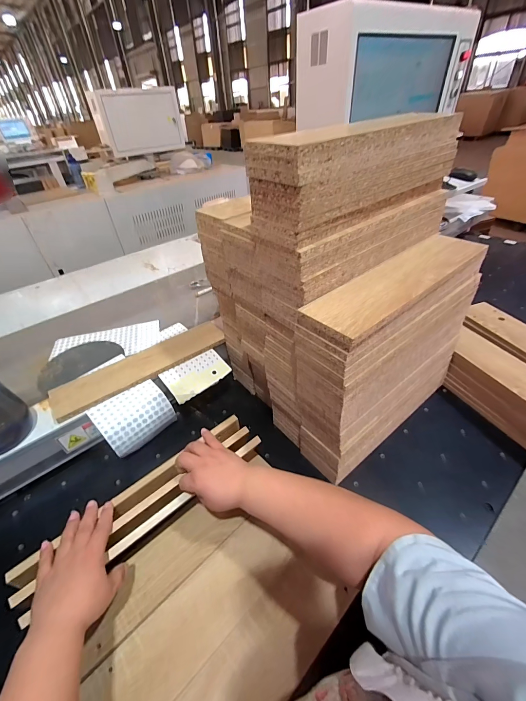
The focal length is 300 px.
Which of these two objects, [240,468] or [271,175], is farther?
[240,468]

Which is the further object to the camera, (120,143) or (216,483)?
(120,143)

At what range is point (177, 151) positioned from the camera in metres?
2.427

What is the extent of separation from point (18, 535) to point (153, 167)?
2605 mm

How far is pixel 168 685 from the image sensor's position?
0.358m

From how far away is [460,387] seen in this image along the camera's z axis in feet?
2.162

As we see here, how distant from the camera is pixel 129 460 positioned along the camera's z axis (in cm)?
61.0

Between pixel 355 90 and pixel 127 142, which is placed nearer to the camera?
pixel 355 90

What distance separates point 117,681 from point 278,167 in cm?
63.1

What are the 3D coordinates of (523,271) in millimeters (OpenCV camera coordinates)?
(919, -279, 1063)

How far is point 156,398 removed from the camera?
61.3 centimetres

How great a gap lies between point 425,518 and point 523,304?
1011mm

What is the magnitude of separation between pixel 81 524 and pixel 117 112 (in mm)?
2620

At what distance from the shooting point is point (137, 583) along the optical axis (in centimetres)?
43.6

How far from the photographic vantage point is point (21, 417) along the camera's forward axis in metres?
0.540

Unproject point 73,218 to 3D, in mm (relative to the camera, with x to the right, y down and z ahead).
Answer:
(-1233, -859, 1962)

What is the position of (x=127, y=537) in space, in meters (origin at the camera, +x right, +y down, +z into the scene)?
(-0.191, 0.263, 0.424)

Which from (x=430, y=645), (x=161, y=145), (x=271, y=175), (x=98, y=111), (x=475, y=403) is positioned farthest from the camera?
(x=161, y=145)

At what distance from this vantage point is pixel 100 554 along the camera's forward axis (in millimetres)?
388

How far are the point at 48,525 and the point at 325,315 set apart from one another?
593mm

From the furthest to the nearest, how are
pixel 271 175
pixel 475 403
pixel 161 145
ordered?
1. pixel 161 145
2. pixel 475 403
3. pixel 271 175

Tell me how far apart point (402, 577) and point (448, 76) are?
4.748 ft

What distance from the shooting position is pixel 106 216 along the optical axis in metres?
2.062
